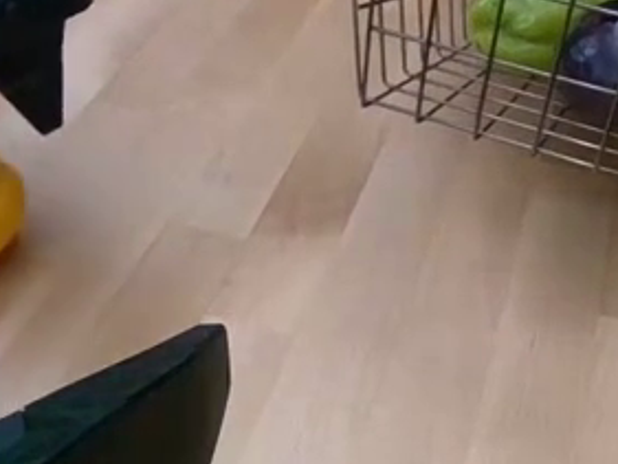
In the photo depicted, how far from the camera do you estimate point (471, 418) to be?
11.94 inches

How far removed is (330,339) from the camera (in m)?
0.34

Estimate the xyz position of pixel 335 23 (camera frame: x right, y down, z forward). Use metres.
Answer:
(0.020, -0.147, 0.506)

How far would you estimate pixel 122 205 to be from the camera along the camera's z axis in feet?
1.33

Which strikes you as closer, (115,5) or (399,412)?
(399,412)

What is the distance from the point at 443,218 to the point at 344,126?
9.3 centimetres

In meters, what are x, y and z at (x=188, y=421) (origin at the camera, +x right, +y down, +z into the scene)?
(-0.015, 0.025, 0.096)

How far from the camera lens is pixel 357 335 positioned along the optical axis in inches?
13.27

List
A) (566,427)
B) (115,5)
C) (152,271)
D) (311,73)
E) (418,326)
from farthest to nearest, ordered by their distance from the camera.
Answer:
(115,5) > (311,73) > (152,271) > (418,326) > (566,427)

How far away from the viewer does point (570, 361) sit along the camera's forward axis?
31.7 cm

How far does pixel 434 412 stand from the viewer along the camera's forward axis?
1.009ft

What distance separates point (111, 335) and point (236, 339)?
0.193 feet

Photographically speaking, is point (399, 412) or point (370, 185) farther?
point (370, 185)

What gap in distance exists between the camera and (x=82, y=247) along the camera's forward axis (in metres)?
0.39

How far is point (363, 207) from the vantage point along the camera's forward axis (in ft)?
1.28

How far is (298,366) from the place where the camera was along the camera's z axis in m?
0.33

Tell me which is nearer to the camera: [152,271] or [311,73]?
[152,271]

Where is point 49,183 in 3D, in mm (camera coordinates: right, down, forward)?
(-142, -27, 421)

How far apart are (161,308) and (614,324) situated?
0.720 ft

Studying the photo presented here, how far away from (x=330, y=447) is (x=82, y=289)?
0.15m

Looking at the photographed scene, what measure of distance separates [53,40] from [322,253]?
0.16 metres

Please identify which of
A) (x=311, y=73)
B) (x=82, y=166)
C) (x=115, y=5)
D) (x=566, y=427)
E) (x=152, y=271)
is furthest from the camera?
(x=115, y=5)

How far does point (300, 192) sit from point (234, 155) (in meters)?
0.05
